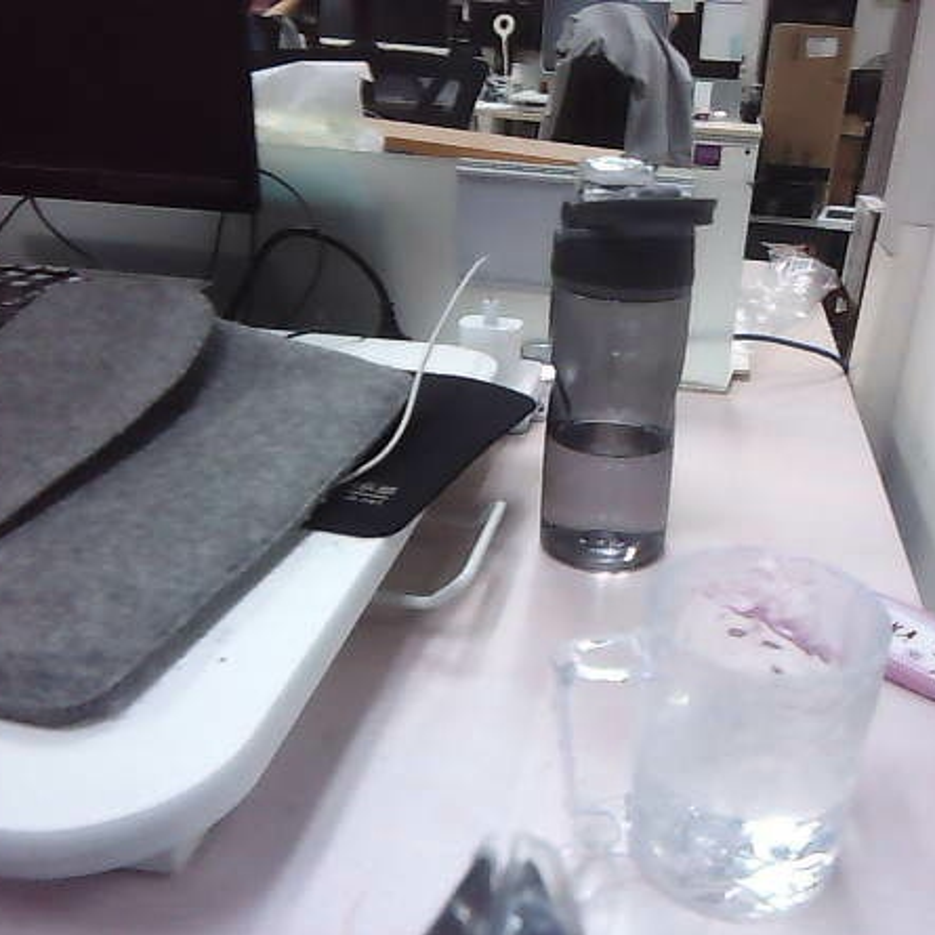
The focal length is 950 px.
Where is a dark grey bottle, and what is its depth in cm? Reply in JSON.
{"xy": [622, 261], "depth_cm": 44.0}
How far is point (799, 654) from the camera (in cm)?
33.1
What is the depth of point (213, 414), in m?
0.471
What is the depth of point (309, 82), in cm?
73.1
